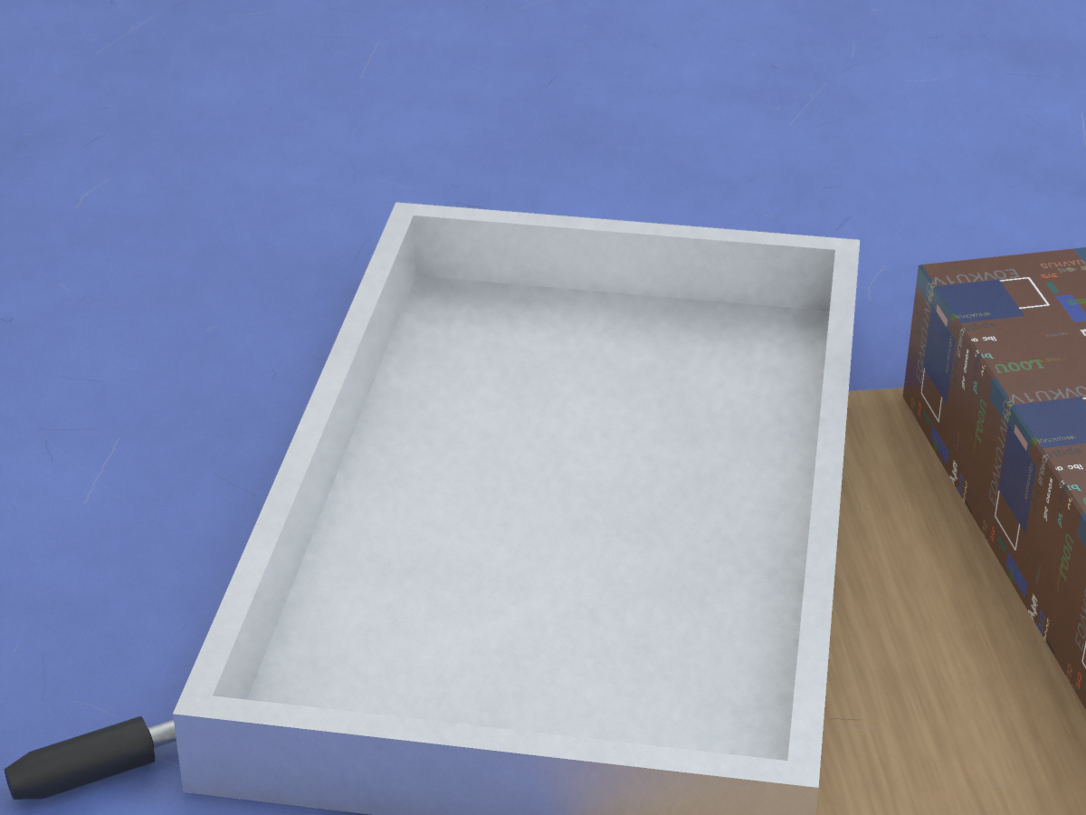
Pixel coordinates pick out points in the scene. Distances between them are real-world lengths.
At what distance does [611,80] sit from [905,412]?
0.826 ft

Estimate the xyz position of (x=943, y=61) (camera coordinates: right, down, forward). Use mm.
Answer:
(167, -144, 884)

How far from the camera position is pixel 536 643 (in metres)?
0.582

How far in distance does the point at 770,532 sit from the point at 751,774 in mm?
126

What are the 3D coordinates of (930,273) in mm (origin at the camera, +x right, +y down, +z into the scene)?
(118, -41, 648)

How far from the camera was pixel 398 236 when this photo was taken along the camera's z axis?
712 mm

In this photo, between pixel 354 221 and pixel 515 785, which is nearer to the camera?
pixel 515 785

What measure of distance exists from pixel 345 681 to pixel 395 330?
0.564ft

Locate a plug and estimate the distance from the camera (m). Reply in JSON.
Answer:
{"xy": [87, 758], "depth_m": 0.536}

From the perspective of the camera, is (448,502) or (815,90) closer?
(448,502)

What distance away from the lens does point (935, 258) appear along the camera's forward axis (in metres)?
0.755

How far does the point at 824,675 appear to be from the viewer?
1.757 feet

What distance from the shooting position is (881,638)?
588 mm

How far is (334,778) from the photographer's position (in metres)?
0.528

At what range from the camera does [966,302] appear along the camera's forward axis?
63.5 cm

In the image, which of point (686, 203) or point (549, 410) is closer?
point (549, 410)

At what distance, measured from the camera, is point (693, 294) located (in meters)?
0.724

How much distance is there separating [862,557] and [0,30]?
1.580ft
